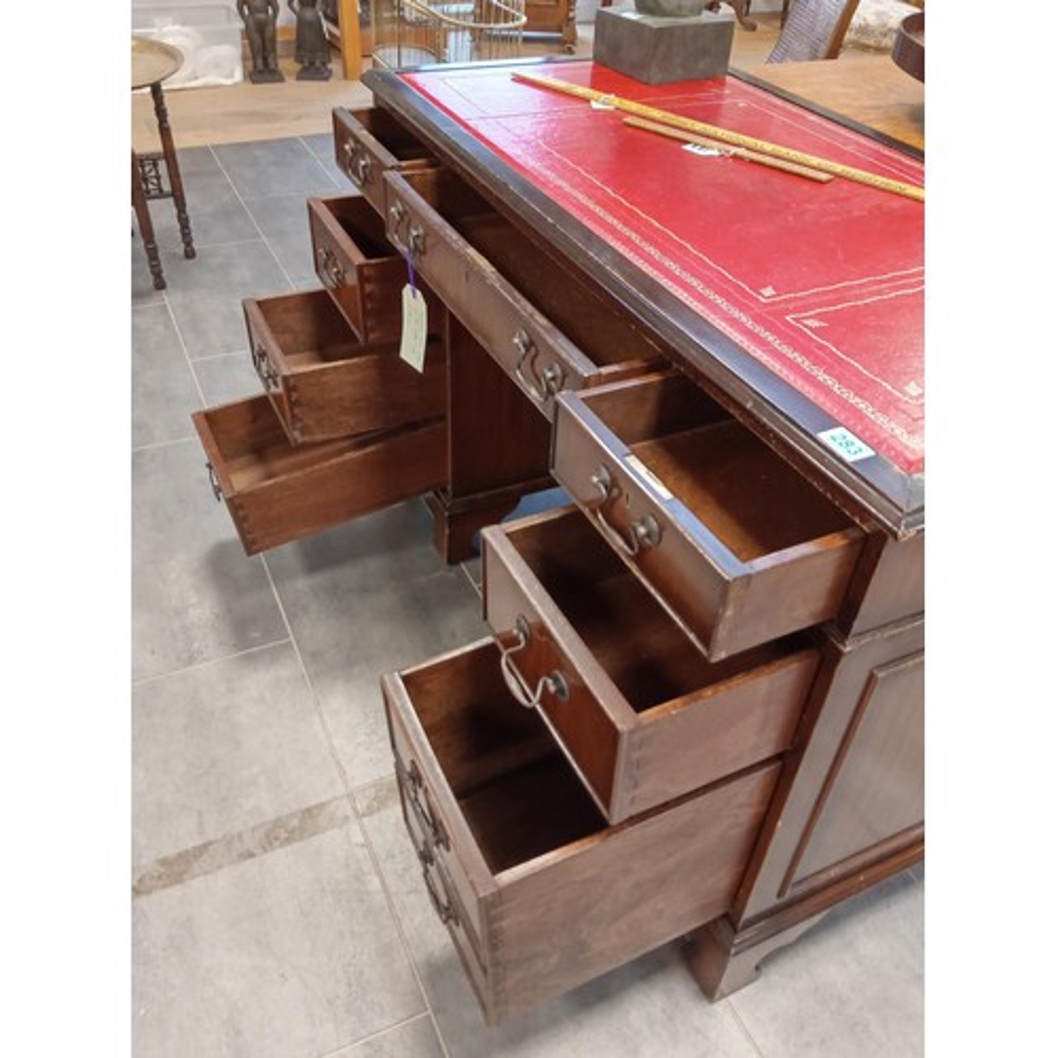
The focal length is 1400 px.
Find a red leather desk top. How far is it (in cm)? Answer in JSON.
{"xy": [735, 227], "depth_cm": 204.4}
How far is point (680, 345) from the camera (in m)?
1.791
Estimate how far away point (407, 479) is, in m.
2.770
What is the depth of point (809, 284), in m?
1.909
